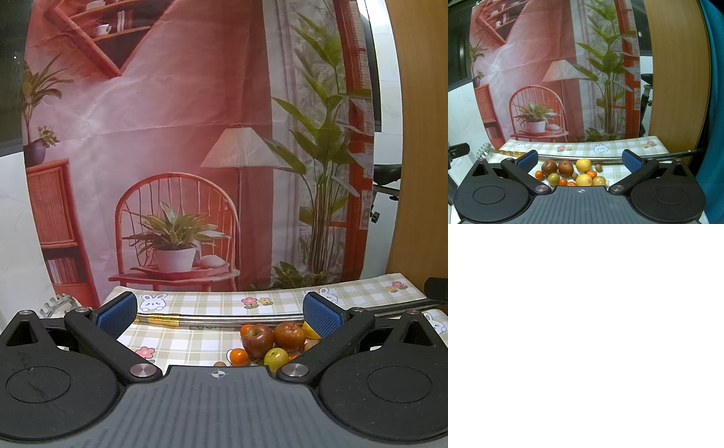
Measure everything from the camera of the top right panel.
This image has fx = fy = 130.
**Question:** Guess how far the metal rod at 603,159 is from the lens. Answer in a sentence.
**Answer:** From where the picture was taken, the metal rod at 603,159 is about 50.1cm away.

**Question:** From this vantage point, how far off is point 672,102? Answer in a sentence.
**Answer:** The depth of point 672,102 is 49.1cm.

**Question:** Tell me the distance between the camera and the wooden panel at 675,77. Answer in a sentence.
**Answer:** The z-distance from the camera to the wooden panel at 675,77 is 44.1cm.

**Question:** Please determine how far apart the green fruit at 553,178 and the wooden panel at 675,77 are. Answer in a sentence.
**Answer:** The green fruit at 553,178 and the wooden panel at 675,77 are 65.7cm apart.

